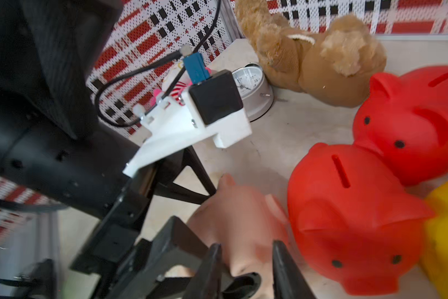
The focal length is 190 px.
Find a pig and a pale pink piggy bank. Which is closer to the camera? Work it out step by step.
Pig: at (356, 218), depth ≈ 13.0 cm
Pale pink piggy bank: at (240, 219), depth ≈ 16.4 cm
Compare the depths: 13.0 < 16.4
Answer: pig
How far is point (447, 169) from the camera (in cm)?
17.4
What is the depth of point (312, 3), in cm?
48.6
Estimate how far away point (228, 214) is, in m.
0.168
